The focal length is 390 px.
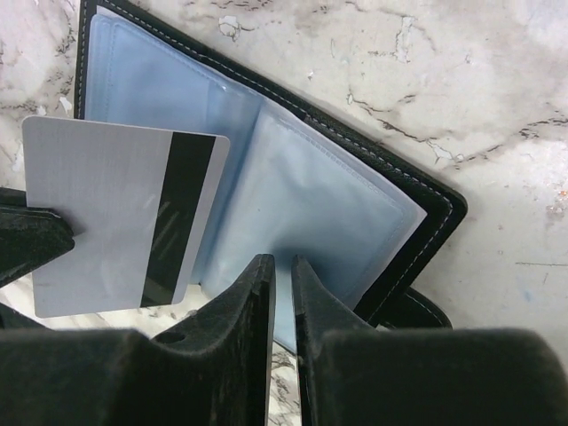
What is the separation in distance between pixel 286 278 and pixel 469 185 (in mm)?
77

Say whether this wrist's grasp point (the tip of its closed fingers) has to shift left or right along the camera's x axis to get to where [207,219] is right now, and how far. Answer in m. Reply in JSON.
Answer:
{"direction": "left", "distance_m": 0.028}

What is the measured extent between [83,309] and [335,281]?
3.72 inches

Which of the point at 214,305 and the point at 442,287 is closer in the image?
the point at 214,305

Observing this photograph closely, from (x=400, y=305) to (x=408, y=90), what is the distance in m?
0.07

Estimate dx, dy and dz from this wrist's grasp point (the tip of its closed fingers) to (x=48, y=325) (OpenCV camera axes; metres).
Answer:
(-0.175, 0.064, 0.140)

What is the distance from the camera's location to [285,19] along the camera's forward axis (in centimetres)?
12.1

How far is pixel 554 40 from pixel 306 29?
0.07 metres

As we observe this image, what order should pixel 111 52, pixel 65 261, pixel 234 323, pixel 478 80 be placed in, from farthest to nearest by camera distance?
pixel 111 52, pixel 65 261, pixel 478 80, pixel 234 323

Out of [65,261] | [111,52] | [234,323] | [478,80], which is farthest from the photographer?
[111,52]

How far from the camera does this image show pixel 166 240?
0.14 meters

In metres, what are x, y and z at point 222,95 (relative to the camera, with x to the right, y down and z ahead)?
(-0.021, -0.040, 0.132)

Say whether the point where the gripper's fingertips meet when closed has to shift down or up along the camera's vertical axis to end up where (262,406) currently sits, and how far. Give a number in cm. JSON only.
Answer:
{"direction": "down", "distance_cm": 3.4}

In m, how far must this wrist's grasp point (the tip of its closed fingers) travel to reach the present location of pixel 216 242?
0.03

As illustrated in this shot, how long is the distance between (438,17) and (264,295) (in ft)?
0.30

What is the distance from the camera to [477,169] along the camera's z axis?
111 mm

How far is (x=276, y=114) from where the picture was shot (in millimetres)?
130

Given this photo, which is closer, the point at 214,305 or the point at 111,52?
the point at 214,305

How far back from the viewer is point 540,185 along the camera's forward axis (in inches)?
4.11

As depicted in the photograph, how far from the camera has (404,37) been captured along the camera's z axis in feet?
0.35

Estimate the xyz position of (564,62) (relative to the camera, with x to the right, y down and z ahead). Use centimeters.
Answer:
(6.9, -3.7, 9.2)

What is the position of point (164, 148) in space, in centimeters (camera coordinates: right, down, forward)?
(-3.6, -1.9, 11.7)

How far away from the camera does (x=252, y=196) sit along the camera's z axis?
0.485 ft

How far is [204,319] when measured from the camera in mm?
85

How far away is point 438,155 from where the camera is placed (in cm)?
11.4

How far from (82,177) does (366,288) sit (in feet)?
0.32

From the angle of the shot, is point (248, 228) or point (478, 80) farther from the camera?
point (248, 228)
